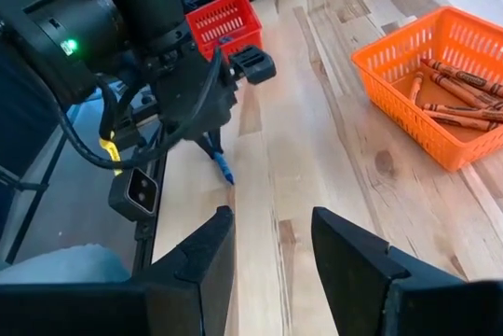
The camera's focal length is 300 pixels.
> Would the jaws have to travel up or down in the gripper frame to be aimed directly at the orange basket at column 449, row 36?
Up
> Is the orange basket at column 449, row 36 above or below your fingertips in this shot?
Above
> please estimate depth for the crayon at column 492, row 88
27.7 centimetres
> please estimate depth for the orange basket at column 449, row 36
31.1 centimetres
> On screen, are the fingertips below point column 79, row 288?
No
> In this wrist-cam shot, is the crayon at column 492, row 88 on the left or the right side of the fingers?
Right
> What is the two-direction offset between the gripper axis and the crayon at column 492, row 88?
Right: 21.5 centimetres; up: 2.7 centimetres
